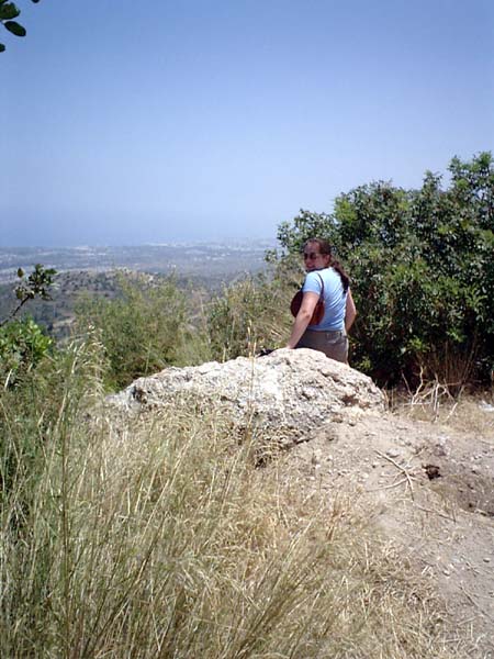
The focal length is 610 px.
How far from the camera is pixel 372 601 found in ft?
9.15

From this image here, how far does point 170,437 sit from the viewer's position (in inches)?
121

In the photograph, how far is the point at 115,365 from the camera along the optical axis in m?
7.16

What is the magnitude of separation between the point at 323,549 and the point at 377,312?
4.90m

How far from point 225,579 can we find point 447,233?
5764 mm

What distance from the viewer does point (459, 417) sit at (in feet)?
19.0

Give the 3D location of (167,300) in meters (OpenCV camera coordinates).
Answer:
(-1.07, -0.39, 8.16)

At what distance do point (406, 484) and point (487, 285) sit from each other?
3.60 m

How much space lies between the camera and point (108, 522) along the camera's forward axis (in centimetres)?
215

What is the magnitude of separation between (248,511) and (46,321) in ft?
10.1

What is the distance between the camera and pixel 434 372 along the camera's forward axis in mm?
6727

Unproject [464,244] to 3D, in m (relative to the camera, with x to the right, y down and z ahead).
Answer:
(2.54, -0.99, 7.08)

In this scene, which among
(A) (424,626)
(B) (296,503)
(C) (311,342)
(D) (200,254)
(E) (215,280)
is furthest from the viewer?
(D) (200,254)

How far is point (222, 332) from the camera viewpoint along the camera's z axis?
7.39 metres

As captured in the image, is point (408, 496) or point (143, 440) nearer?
point (143, 440)

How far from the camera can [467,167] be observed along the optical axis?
24.8 feet

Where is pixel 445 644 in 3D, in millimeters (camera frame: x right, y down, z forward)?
(882, 1400, 2703)

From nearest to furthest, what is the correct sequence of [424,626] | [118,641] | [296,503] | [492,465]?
[118,641], [424,626], [296,503], [492,465]

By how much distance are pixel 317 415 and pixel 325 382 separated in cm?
28

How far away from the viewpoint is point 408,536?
3.35m

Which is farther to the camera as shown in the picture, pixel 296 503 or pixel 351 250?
pixel 351 250

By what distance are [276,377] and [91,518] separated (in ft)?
7.89

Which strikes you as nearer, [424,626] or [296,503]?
[424,626]
